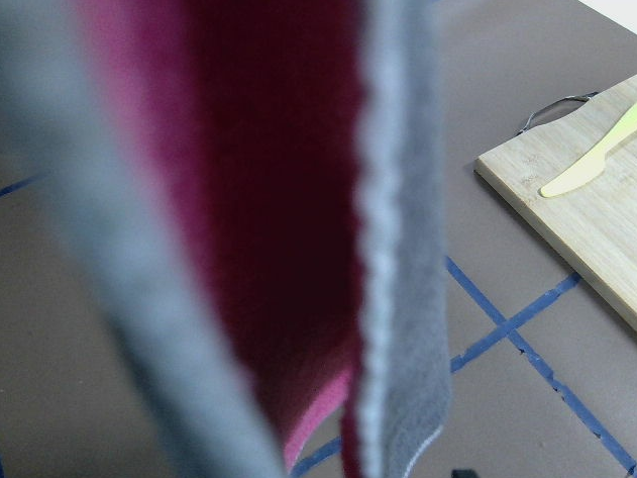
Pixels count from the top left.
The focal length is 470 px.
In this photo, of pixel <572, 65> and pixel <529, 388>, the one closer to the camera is pixel <529, 388>.
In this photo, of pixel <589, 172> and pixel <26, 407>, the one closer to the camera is pixel <26, 407>.
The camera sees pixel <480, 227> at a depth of four hundred thirty-eight millimetres.
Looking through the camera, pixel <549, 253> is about four hundred nineteen millimetres away.
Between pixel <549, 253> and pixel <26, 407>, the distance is four hundred sixty-three millimetres.
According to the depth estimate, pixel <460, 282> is four hundred ten millimetres from the camera.
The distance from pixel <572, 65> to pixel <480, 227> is two hundred sixty-seven millimetres.
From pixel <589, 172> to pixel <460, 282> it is one hundred seventy millimetres.
